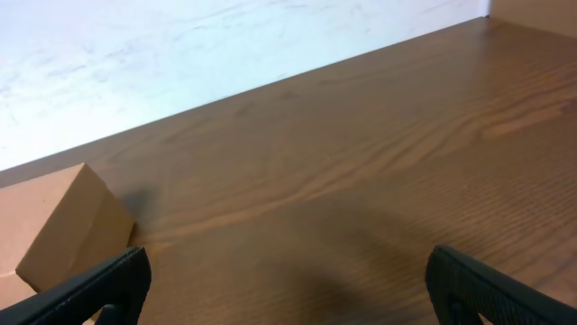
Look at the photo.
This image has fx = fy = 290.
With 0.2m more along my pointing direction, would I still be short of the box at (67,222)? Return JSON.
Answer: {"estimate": false}
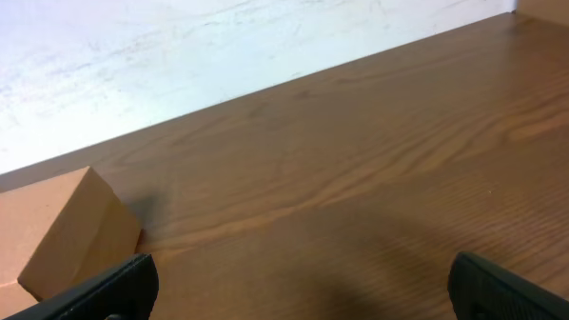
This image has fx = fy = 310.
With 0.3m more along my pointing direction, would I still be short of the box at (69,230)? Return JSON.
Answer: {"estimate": false}
